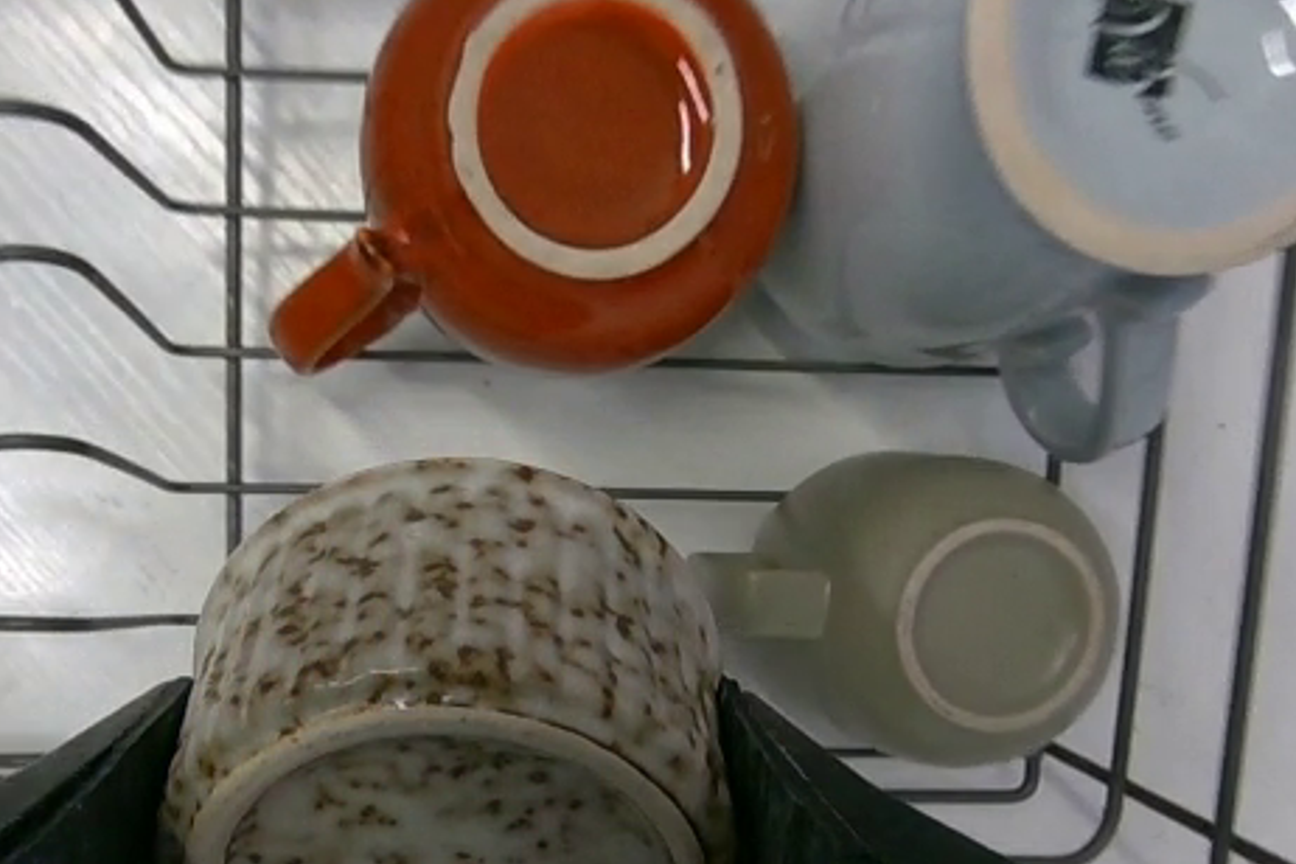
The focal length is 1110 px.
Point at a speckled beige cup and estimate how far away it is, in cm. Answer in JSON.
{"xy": [450, 820], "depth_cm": 11.4}
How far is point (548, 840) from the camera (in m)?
0.115
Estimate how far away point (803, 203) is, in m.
0.206
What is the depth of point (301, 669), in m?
0.109
